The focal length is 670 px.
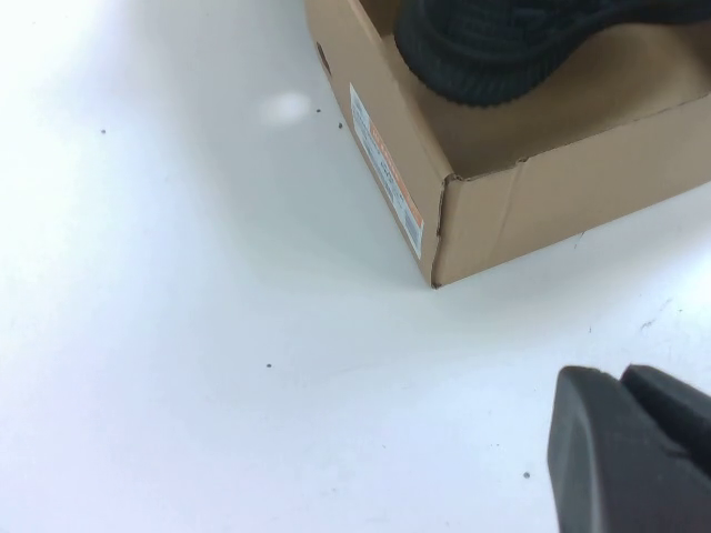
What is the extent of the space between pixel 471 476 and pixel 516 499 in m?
0.026

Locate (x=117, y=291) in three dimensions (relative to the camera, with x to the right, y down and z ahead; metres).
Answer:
(-0.151, 0.006, 0.437)

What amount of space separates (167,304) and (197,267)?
3.1 centimetres

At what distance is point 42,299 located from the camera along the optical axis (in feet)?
1.439

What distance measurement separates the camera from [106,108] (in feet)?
1.638

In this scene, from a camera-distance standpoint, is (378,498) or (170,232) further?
(170,232)

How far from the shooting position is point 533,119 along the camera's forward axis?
46.4 cm

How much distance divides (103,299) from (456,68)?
263 mm

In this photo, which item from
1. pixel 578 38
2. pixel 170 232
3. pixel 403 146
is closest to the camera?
pixel 403 146

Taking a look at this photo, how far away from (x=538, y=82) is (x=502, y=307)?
14.6 cm

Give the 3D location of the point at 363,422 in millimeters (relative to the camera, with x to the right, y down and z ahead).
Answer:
(7, 82, 390)

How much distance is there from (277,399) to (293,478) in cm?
4.7

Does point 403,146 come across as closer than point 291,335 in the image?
Yes

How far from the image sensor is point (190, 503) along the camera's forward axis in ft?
1.244

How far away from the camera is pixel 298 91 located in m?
0.493

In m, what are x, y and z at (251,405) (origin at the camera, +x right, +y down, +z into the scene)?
(-0.059, 0.074, 0.399)

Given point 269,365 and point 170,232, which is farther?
point 170,232

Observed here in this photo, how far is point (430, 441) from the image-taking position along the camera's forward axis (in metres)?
0.384

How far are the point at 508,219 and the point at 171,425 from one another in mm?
227

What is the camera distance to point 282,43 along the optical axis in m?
0.513

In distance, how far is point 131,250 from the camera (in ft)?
1.472

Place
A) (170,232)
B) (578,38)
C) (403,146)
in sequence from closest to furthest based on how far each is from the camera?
1. (403,146)
2. (578,38)
3. (170,232)

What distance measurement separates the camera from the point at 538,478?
0.371m
